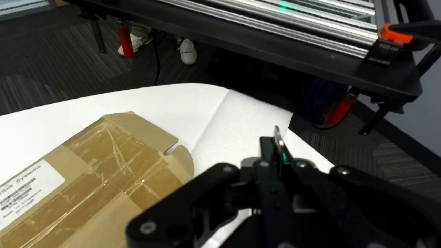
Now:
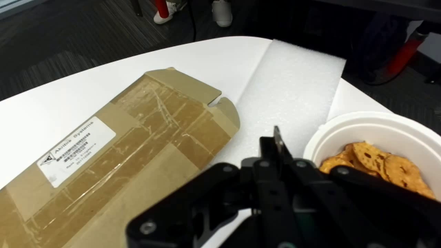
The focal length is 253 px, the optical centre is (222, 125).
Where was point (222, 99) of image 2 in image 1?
[178, 147]
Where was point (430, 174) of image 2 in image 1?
hidden
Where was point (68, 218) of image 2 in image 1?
out of view
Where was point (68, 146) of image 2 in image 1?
[8, 192]
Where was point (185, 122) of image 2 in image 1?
[140, 170]
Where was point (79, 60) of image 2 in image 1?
[30, 84]
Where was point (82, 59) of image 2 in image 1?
[34, 84]
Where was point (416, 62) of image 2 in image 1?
[357, 109]
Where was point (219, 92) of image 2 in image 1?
[176, 140]
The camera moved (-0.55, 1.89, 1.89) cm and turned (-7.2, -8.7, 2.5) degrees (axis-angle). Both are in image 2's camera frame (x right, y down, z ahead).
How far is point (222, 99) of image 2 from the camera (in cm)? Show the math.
In image 1: (178, 147)
Lens distortion: small
With the camera's turn undone = (178, 147) rotated by (7.2, 8.7, -2.5) degrees = (217, 116)
Parallax in y = 116 - 99 = 17 px
Pixels from centre = 116 - 125 = -9 px
Depth = (focal length * move down - pixels from centre * move ahead) / parallax = (253 * 1.89 - (-9) * 1.89) / 17 = (478.17 - (-17.01)) / 17 = 495.18 / 17 = 29.1 cm
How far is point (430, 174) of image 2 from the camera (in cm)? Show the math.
In image 1: hidden, so can't triangulate
Depth ≈ 25.5 cm
